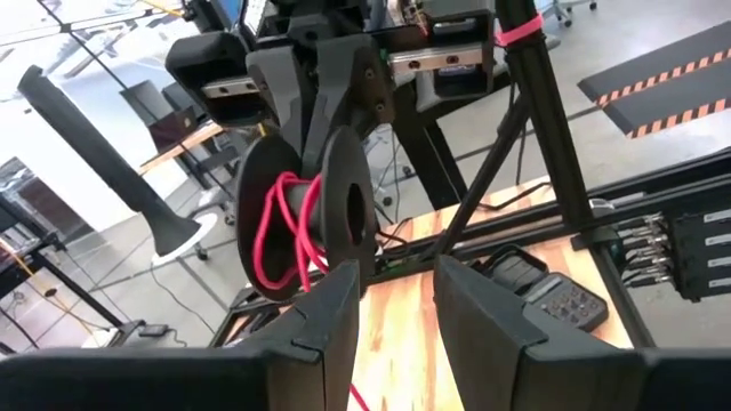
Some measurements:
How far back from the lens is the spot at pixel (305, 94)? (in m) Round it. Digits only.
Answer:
0.2
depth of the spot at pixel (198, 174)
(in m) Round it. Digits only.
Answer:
3.6
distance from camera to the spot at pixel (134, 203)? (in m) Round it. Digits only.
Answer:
1.9
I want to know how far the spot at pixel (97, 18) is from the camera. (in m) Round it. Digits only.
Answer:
3.8
